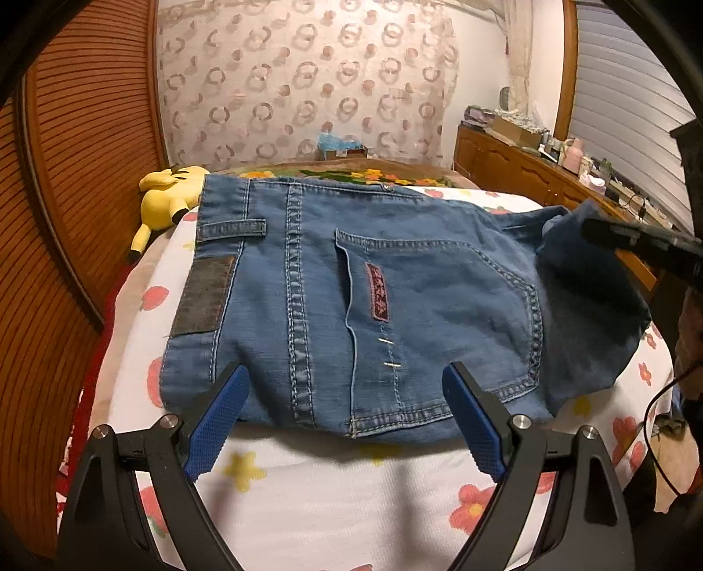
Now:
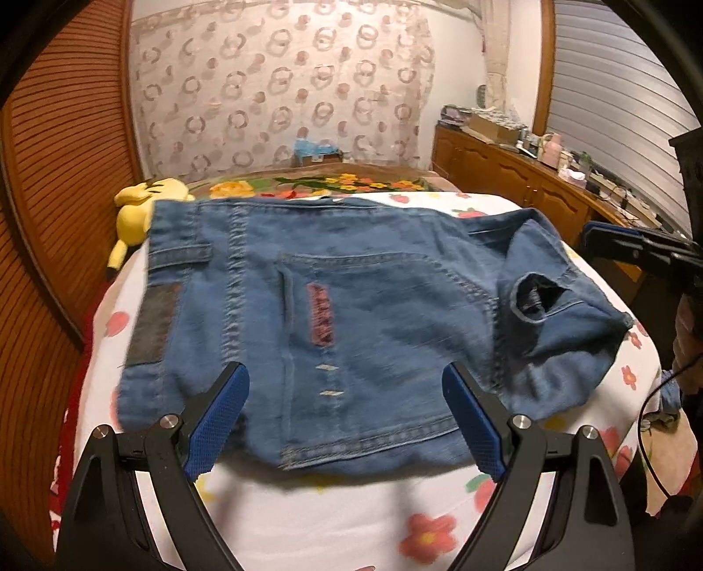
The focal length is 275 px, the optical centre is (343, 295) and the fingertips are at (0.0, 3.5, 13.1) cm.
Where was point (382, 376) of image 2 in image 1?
[435, 352]
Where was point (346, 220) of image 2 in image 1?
[394, 207]
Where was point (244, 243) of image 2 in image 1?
[299, 221]
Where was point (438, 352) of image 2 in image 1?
[484, 332]
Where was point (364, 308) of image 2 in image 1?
[414, 289]
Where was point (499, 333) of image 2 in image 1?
[537, 317]
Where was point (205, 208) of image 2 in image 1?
[259, 185]
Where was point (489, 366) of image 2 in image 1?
[528, 347]
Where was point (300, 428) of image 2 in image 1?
[363, 397]
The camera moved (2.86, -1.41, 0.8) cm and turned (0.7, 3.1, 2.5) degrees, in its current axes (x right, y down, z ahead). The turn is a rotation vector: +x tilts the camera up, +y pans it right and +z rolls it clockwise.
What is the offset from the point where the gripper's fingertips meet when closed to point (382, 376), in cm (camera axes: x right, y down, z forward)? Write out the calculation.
Same point in image 1: (435, 352)
Lens distortion: too large to triangulate
Depth by eye ≈ 16.8 cm
Right of the camera ≈ 2.5 cm
Down from the camera ≈ 5.2 cm
From the fingertips = (right, down, depth) - fingertips = (2.5, 5.2, 16.8) - (0.0, 3.5, 13.1) = (2.5, 1.7, 3.7) cm
Would the fingertips close on that exact spot? no
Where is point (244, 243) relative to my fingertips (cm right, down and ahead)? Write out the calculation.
Same point in image 1: (299, 221)
Lens distortion: too large to triangulate
Depth by eye ≈ 19.9 cm
Right of the camera ≈ -7.7 cm
Down from the camera ≈ -4.0 cm
From the fingertips = (right, down, depth) - fingertips = (-7.7, -4.0, 19.9) - (0.0, 3.5, 13.1) = (-7.7, -7.5, 6.8) cm
Would the fingertips close on that exact spot? no
